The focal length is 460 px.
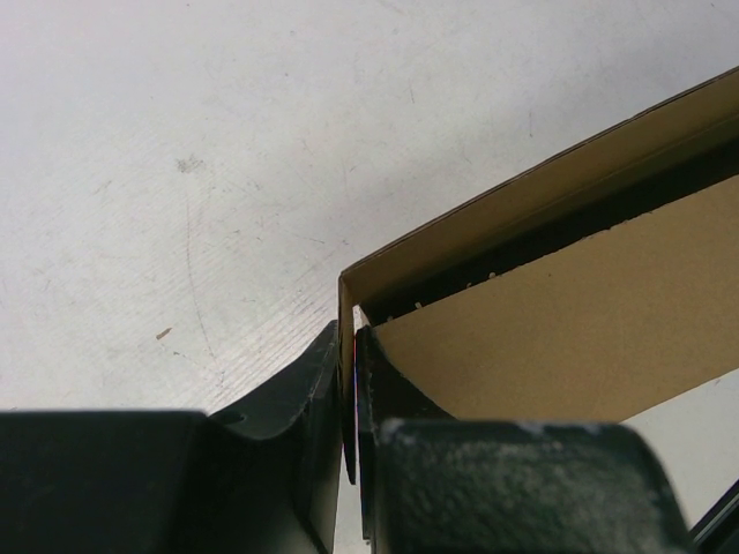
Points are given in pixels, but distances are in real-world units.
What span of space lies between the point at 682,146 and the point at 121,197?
0.348 meters

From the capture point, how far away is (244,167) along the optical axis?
34.8 cm

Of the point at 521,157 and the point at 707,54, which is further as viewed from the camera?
the point at 707,54

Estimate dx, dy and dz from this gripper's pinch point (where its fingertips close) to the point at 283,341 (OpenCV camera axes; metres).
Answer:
(-0.055, 0.025, 0.176)

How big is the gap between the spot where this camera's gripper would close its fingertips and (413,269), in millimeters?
31

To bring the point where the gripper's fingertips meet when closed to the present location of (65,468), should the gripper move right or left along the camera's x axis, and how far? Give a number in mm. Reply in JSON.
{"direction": "left", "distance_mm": 16}

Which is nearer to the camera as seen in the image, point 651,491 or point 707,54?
point 651,491

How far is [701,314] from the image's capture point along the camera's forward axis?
0.144 metres

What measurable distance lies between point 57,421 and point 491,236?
0.472 feet

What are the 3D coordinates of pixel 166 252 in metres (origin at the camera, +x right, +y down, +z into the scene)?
(-0.148, -0.022, 0.333)

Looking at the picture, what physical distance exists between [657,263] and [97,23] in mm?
433

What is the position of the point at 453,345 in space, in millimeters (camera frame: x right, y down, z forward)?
(26, 19, 139)

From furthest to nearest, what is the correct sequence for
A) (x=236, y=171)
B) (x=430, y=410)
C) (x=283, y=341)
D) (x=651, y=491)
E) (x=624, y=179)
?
1. (x=236, y=171)
2. (x=283, y=341)
3. (x=624, y=179)
4. (x=430, y=410)
5. (x=651, y=491)

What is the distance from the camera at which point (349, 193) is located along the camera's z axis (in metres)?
0.348

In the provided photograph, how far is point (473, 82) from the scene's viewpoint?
14.61 inches

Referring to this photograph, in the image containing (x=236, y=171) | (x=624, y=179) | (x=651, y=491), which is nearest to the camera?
(x=651, y=491)

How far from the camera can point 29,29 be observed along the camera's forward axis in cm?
36.1

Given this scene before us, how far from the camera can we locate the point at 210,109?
35.5cm

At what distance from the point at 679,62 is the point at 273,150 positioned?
353 mm

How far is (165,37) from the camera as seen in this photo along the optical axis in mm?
365

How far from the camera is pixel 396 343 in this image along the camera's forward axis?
0.137 metres

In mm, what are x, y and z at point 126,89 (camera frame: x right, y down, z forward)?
(-190, -152, 355)

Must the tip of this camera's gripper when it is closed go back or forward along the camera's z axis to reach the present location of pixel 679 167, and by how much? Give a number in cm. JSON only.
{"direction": "forward", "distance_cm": 2.0}

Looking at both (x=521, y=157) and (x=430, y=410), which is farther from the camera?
(x=521, y=157)

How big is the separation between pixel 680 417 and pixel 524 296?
27.7cm

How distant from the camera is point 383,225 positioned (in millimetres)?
345

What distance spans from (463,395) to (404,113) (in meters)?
0.281
